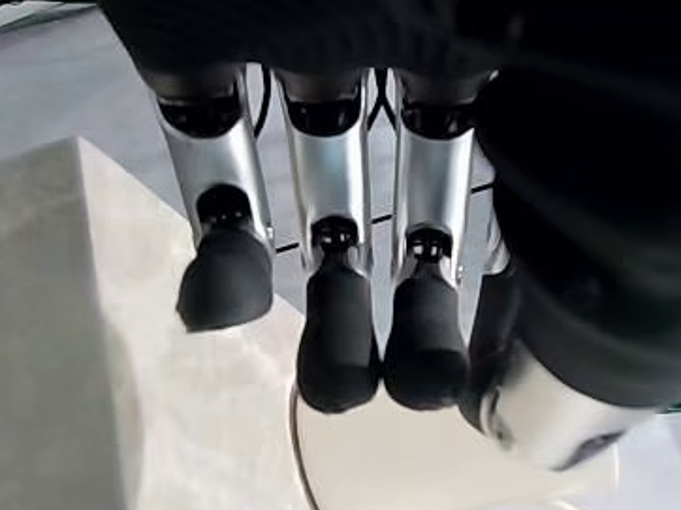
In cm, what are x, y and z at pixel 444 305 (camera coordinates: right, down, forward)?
(2.3, 1.1, 12.7)

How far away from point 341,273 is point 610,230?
0.077 m

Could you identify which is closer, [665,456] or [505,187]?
[505,187]

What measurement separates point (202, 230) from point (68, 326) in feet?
0.239

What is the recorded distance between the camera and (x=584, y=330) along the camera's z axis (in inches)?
3.35

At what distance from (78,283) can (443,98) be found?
12.2 cm

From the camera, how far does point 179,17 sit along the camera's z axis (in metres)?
0.083

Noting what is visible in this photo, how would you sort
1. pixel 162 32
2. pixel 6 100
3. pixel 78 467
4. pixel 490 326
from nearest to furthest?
pixel 162 32 → pixel 490 326 → pixel 78 467 → pixel 6 100

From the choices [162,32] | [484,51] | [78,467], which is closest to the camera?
[484,51]

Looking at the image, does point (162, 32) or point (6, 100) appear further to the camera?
point (6, 100)

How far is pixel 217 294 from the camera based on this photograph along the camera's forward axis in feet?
0.389

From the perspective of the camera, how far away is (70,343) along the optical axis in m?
0.175

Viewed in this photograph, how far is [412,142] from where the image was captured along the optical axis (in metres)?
0.128

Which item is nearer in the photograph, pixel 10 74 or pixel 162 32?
pixel 162 32

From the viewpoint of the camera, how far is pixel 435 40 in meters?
0.073

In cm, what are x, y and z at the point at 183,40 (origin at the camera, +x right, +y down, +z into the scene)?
(-2.1, -2.9, 8.7)

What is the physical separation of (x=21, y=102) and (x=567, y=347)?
914mm

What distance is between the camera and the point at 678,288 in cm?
7.0

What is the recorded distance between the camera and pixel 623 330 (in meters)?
0.080

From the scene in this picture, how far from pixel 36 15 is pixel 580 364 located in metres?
0.971

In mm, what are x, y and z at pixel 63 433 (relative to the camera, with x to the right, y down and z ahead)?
(-77, 50, 167)

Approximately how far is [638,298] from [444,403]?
0.051 metres

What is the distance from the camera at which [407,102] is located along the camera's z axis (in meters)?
0.123
